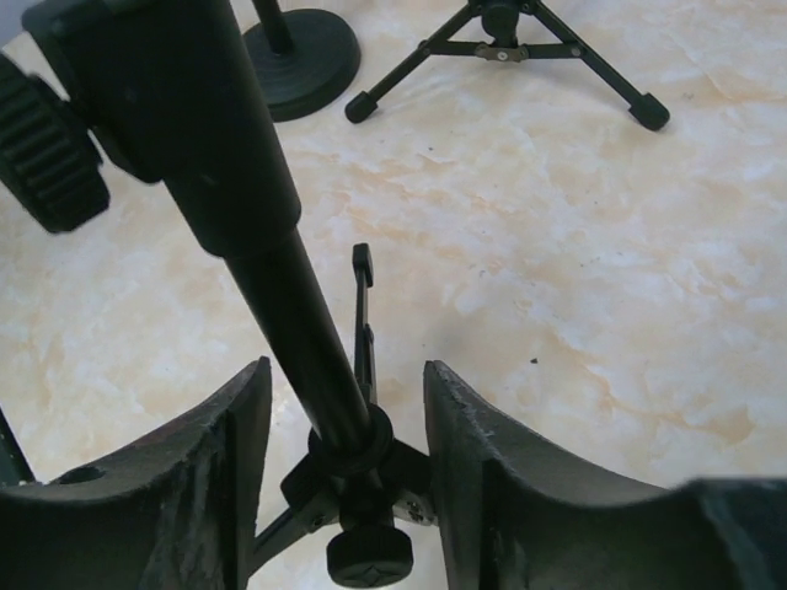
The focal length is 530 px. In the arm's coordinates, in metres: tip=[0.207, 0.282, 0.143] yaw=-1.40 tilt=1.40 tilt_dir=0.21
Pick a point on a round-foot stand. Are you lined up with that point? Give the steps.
Round-foot stand: at (305, 76)
Where the gripper would land, going straight down: (347, 372)
Gap right in the image: about -0.061 m
Gap up in the image: about 0.276 m
Image right, in the arm's axes = (cos(yaw), sin(yaw)) = (cos(-1.40), sin(-1.40)) = (0.170, -0.985)
Image up, in the arm's axes = (-sin(yaw), cos(yaw)) = (0.985, 0.170)
Move = gap right * image right + gap up * image up = -0.061 * (0.170, -0.985) + 0.276 * (0.985, 0.170) = (0.261, 0.107) m
New position = tip + move = (0.207, 0.282) + (0.261, 0.107) = (0.468, 0.389) m
Distance to move = sqrt(0.261^2 + 0.107^2) = 0.282 m
Lined up (within 0.02 m)? 0.282 >= 0.02, so no
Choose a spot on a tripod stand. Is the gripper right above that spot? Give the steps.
Tripod stand: at (508, 46)
Where the gripper would land, going straight down: (347, 372)
Gap right in the image: about 0.080 m
Gap up in the image: about 0.260 m
Image right, in the arm's axes = (cos(yaw), sin(yaw)) = (cos(-1.40), sin(-1.40)) = (0.170, -0.985)
Image up, in the arm's axes = (-sin(yaw), cos(yaw)) = (0.985, 0.170)
Move = gap right * image right + gap up * image up = 0.080 * (0.170, -0.985) + 0.260 * (0.985, 0.170) = (0.270, -0.035) m
New position = tip + move = (0.207, 0.282) + (0.270, -0.035) = (0.477, 0.247) m
Distance to move = sqrt(0.270^2 + (-0.035)^2) = 0.272 m
Lined up (within 0.02 m)? 0.272 >= 0.02, so no
